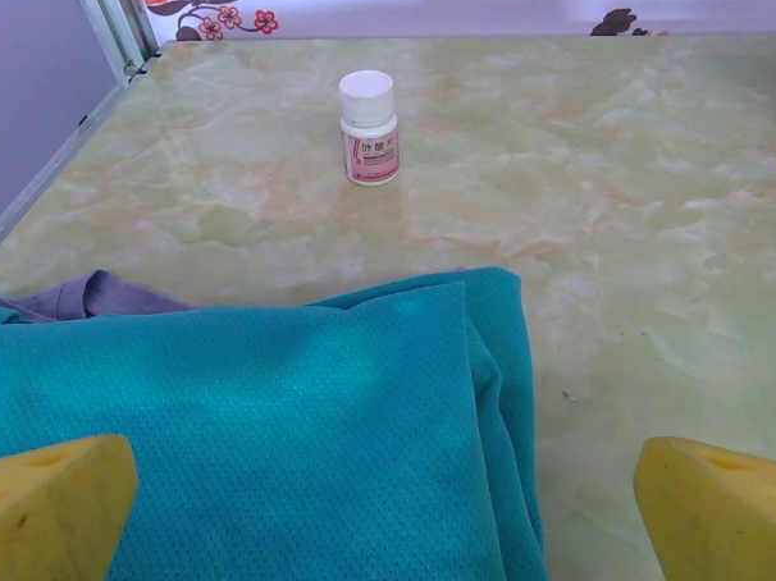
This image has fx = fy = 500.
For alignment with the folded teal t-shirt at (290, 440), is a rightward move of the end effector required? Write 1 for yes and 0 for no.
0
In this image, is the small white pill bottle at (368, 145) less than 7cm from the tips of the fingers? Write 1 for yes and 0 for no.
0
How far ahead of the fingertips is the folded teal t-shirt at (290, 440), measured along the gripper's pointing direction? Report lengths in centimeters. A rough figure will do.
1
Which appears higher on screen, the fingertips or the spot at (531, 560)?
the fingertips
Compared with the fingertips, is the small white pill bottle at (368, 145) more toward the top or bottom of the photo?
top
